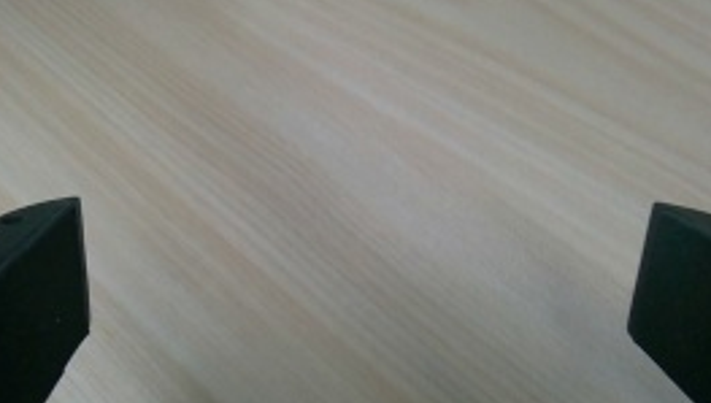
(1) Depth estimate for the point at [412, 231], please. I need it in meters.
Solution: 0.145 m
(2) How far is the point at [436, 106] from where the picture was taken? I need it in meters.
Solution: 0.162 m
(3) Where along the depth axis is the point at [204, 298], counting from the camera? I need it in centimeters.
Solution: 13.4 cm
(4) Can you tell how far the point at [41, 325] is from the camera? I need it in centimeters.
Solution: 7.5 cm
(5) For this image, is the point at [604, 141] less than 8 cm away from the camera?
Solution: no
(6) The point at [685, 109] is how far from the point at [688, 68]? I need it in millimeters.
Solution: 15 mm
